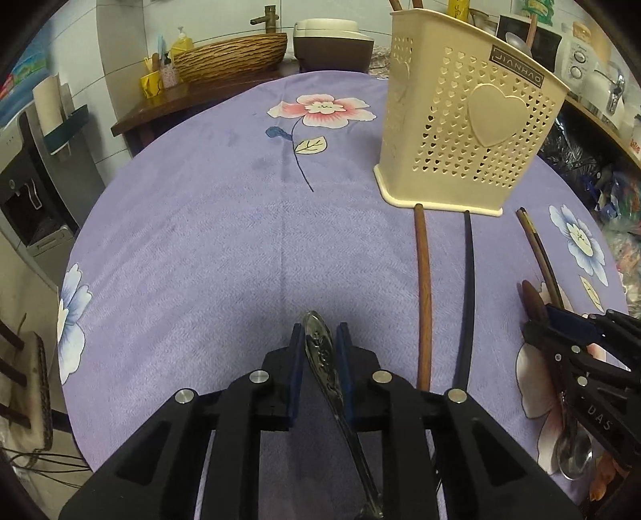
[request] Which is farther from the spot the photo was taken from, point 479,131 or point 232,84? Use a full sentence.
[reply] Between point 232,84 and point 479,131, the one that lies farther from the camera is point 232,84.
[request] From where this photo was taken, how far away is point 172,163? Use a full sentence.
[reply] From where the picture was taken, point 172,163 is about 22.9 cm away.
[request] Tell me how far into the scene point 508,307 sits, measured from the camera. Use a full sentence.
[reply] The camera's distance to point 508,307 comes out to 13.9 cm.
[request] What depth would a depth sensor at the camera report for point 130,347? Use a full sentence.
[reply] The distance between the lens and point 130,347 is 11.5 cm.
[request] Tell me the distance from the viewpoint to point 360,457. Use a full sentence.
[reply] The camera is separated from point 360,457 by 9.2 cm.
[request] how far between point 232,84 and point 479,131
Use a full sentence.
[reply] A straight line from point 232,84 to point 479,131 would be 65.3 cm long.
[request] what is distance of point 198,332 to the camera
Use a full sentence.
[reply] The camera sees point 198,332 at a depth of 12.6 cm.
